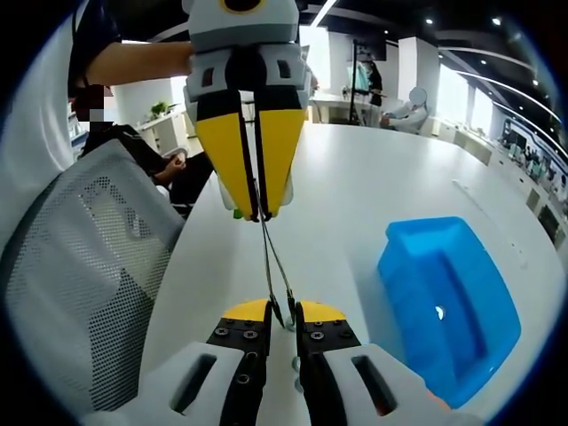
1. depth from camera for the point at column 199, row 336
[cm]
12.3
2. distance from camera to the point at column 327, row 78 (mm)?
3077
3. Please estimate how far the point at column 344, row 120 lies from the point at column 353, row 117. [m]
0.348
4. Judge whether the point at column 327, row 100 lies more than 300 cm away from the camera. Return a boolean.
False
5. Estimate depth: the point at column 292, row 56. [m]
0.092
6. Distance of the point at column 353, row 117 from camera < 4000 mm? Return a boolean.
True
